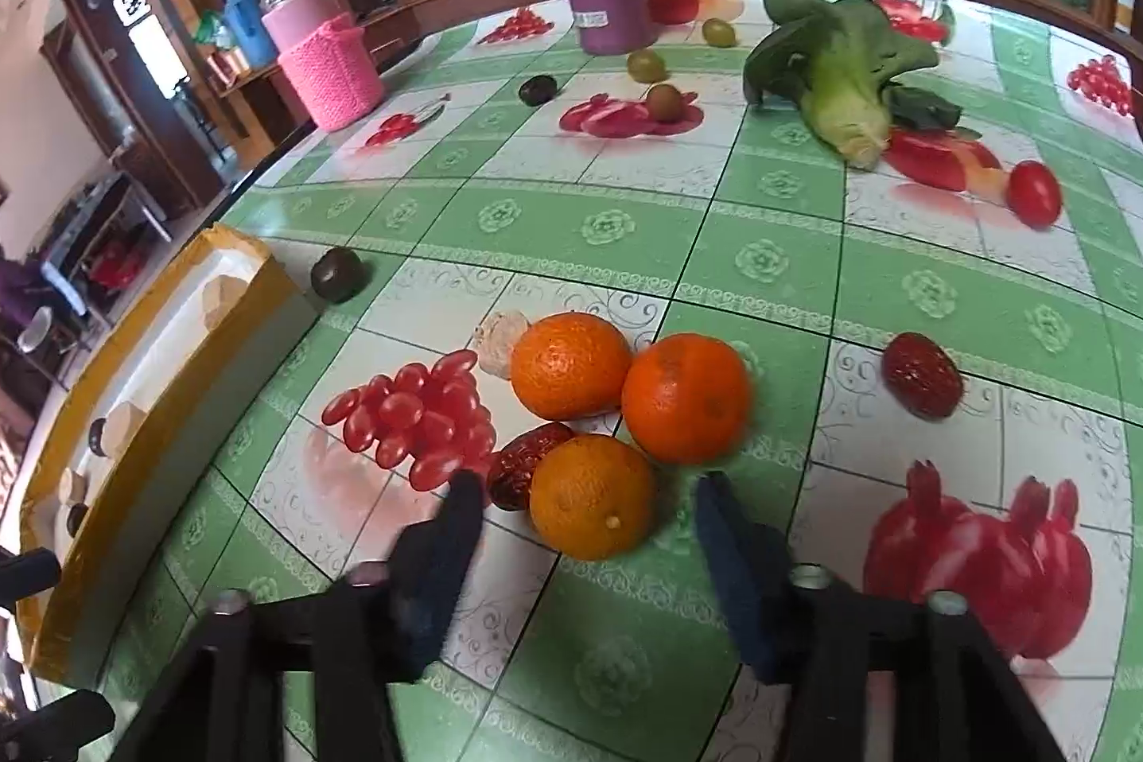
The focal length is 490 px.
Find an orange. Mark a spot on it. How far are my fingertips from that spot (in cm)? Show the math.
Where the fingertips would meet: pixel (587, 489), depth ≈ 12.9 cm
Orange: pixel (594, 485), depth ≈ 10.9 cm
Forward = object depth − fingertip depth = 10.9 − 12.9 = -2.0 cm
Right of the fingertips ≈ 0.1 cm
Down from the fingertips ≈ -0.6 cm
Straight-line distance = √(forward² + right² + down²) = √((-2.0)² + 0.1² + (-0.6)²) = 2.1 cm
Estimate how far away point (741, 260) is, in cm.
17.7
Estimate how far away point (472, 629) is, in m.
0.122
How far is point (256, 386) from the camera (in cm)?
19.9
